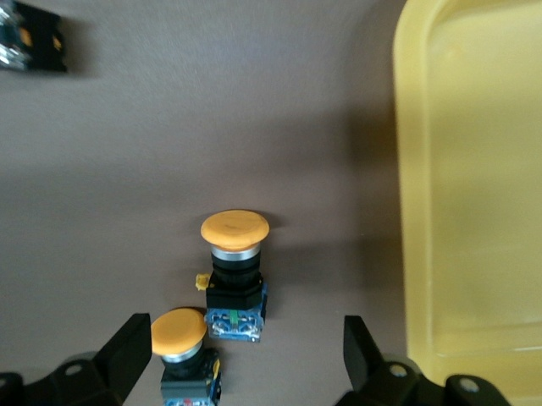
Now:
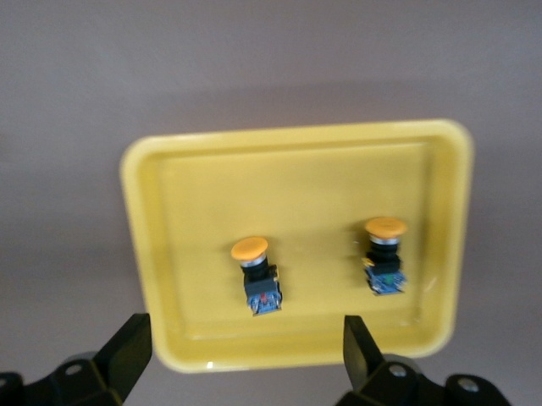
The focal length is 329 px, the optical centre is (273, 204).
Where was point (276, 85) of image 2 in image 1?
out of view
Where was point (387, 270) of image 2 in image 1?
out of view
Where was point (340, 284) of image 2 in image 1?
out of view
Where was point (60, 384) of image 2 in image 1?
on the gripper
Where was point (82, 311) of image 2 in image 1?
[270, 320]
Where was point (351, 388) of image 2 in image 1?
on the gripper
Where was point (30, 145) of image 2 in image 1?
[188, 23]
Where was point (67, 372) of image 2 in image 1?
on the gripper
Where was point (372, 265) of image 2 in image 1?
out of view
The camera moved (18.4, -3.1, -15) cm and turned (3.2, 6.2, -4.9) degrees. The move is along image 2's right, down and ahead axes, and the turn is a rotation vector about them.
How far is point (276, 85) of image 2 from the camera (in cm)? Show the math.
Match in image 1: out of view, so can't triangulate
Depth ~ 30.9 cm
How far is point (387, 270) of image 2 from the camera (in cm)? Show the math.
Match in image 1: out of view, so can't triangulate
Depth ~ 33.2 cm
